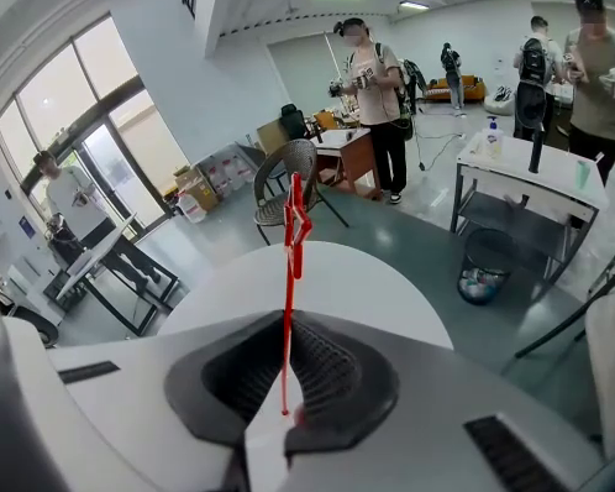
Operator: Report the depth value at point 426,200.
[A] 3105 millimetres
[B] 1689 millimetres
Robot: B
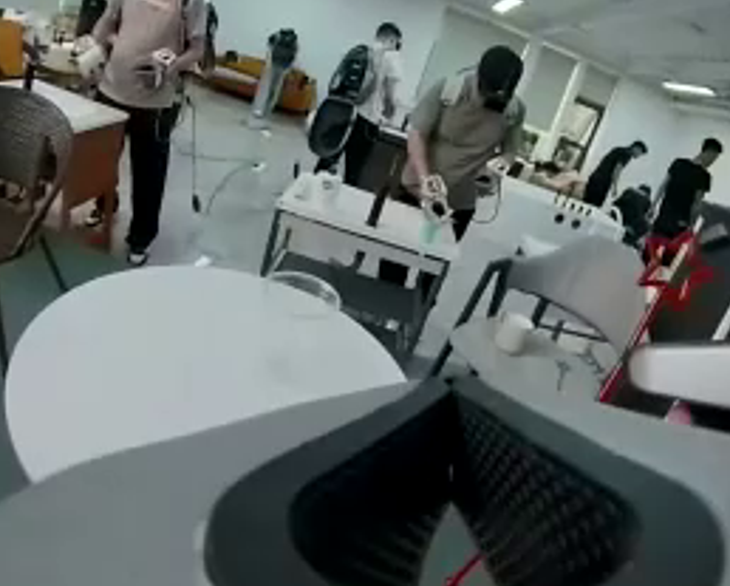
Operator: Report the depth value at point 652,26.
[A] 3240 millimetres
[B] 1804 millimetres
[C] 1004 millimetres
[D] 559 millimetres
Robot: A
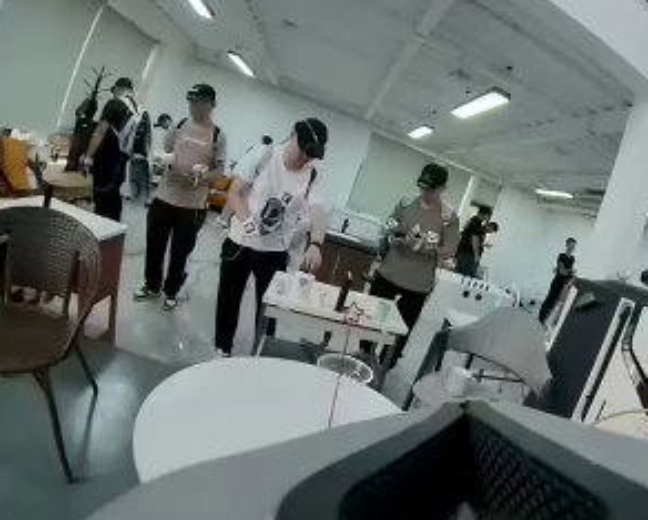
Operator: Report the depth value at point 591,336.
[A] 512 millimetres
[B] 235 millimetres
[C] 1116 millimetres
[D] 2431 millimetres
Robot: C
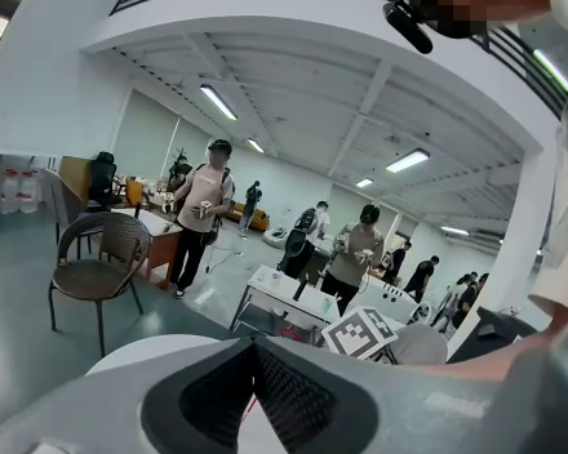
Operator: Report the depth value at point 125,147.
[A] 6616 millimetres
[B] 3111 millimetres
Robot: B
